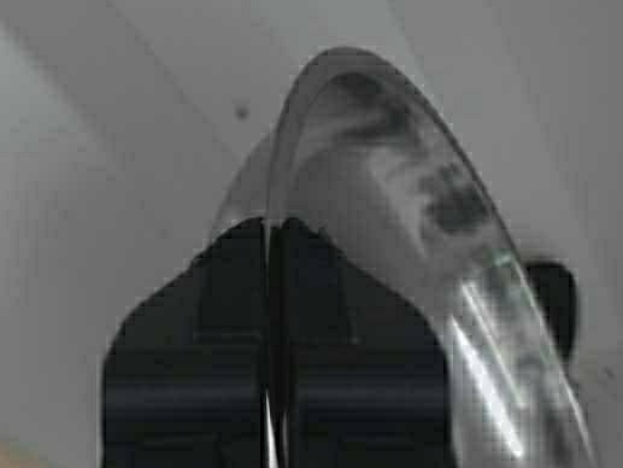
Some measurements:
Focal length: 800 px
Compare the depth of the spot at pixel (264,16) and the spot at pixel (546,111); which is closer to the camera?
The spot at pixel (264,16)
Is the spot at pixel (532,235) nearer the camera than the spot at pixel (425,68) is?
No
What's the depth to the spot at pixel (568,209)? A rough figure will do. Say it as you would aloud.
Twenty-three inches
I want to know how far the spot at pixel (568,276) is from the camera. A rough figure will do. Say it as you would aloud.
Twenty-five inches
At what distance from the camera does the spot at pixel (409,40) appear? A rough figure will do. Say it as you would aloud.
Nineteen inches
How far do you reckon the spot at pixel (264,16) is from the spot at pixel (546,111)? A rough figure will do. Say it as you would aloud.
Eight inches
